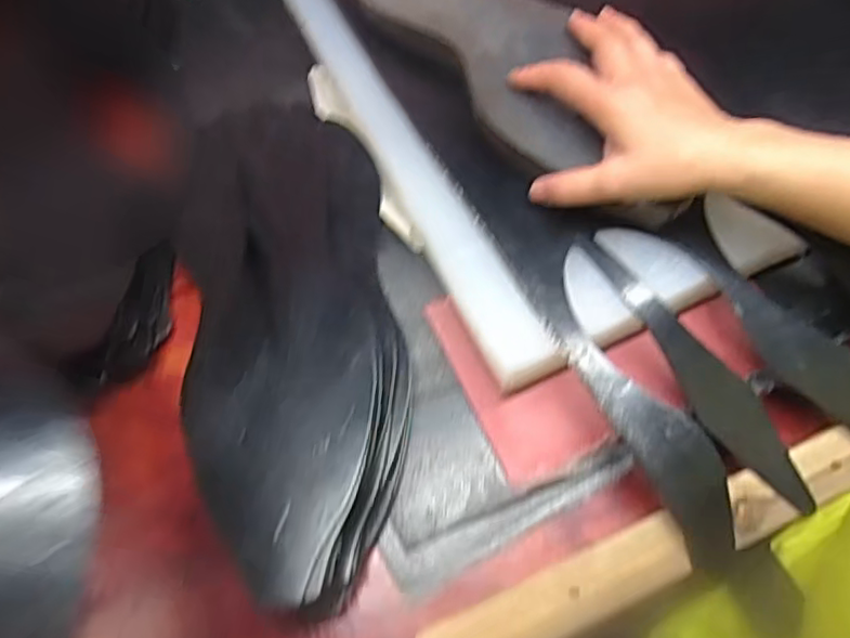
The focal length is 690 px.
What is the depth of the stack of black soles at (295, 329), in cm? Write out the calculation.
Edge pixels: (288, 104), (298, 619)
True span ≈ 32.1 cm
Apparent span = √((298 - 288)² + (619 - 104)²) = 515 px
Distance from the camera = focal length × true span / apparent span = 690 × 32.1 / 515 = 43.0 cm
